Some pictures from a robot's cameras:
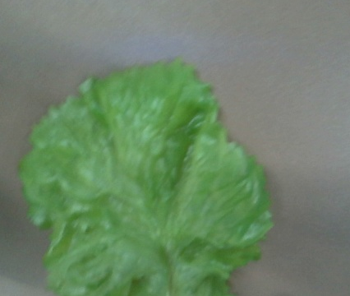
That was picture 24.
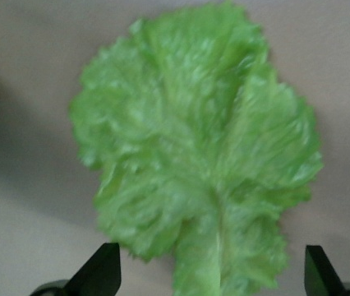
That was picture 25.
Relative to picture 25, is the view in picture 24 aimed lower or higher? higher
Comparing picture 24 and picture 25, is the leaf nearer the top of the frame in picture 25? yes
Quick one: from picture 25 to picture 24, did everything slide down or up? down
